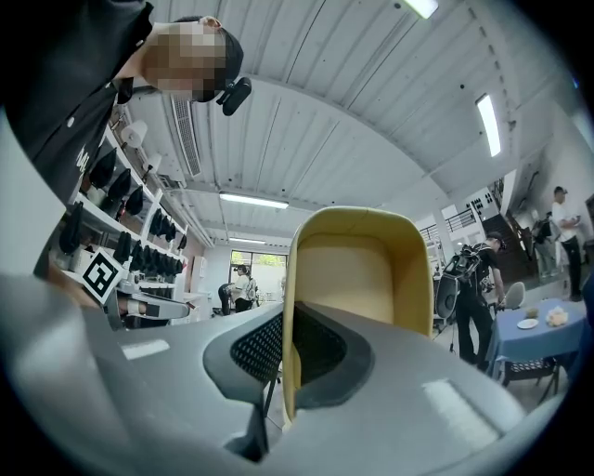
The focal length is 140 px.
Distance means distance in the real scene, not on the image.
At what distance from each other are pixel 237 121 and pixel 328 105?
3.471 feet

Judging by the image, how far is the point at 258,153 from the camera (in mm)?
1833

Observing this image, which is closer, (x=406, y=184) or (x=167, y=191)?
(x=167, y=191)

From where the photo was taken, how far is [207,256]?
4.776 meters

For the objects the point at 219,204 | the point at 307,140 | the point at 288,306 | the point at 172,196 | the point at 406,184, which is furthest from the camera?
the point at 219,204

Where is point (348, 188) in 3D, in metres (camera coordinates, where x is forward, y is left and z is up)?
(2.567, -1.028, 0.899)

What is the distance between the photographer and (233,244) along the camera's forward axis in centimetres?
508.4

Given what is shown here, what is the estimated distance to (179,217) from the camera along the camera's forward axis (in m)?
2.886

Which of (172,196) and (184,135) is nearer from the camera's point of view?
(184,135)

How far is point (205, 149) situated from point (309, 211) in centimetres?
219.5

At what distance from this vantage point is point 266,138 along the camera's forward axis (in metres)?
1.597

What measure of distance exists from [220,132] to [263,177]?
0.999 metres

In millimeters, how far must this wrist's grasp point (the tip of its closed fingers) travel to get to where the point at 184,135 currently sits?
2005

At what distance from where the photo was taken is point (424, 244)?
0.116 metres

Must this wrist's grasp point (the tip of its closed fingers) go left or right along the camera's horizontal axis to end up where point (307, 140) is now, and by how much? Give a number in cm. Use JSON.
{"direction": "right", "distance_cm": 16.4}

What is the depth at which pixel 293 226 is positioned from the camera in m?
4.265

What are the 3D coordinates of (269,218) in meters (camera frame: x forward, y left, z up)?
(3.763, 0.715, 0.446)

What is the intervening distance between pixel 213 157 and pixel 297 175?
1.391 metres

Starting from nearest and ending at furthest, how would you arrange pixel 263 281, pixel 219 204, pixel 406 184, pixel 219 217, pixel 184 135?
pixel 184 135 < pixel 406 184 < pixel 219 204 < pixel 219 217 < pixel 263 281

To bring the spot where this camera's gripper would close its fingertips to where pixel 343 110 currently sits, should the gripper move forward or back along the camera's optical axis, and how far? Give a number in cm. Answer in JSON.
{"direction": "forward", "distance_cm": 103.7}

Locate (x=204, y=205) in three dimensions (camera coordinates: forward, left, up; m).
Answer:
(3.088, 2.261, 0.705)

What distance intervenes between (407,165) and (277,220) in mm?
3283

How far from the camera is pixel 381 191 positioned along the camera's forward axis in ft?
8.450

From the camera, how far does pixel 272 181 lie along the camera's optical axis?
7.927ft

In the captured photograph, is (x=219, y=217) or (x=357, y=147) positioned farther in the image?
(x=219, y=217)

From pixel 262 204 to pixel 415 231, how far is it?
2412 millimetres

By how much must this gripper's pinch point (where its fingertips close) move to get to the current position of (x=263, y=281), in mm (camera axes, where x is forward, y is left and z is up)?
(4917, 1217, -1701)
